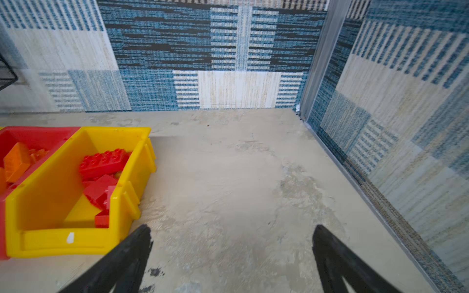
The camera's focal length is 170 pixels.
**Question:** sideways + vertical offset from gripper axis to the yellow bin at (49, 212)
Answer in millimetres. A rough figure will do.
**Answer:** left 243; down 88

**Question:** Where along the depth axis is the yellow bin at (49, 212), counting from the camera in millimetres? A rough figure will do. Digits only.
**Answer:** 222

